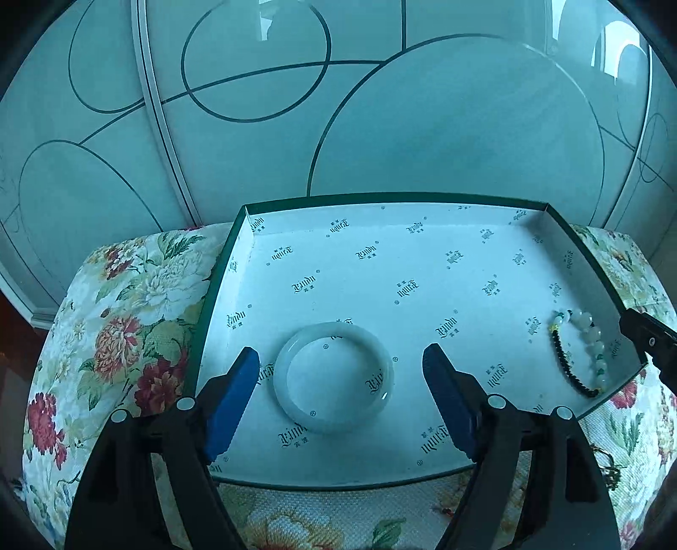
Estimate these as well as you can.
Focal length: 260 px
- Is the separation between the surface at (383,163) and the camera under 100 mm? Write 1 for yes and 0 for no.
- 0
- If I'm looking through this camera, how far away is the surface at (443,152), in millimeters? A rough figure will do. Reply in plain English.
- From where the picture was taken, the surface at (443,152) is about 248 mm away.
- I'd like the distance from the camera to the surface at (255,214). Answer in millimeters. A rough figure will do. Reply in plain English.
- The depth of the surface at (255,214) is 223 mm.
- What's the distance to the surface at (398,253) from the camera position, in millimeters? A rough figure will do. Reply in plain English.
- From the viewpoint of this photo, the surface at (398,253) is 217 mm away.
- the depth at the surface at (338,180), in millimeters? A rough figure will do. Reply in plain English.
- Along the camera's viewing axis, the surface at (338,180) is 277 mm out.
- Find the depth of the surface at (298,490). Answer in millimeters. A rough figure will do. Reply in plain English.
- The image puts the surface at (298,490) at a depth of 80 mm.
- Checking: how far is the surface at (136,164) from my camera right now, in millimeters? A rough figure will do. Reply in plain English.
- The distance from the camera to the surface at (136,164) is 226 mm.
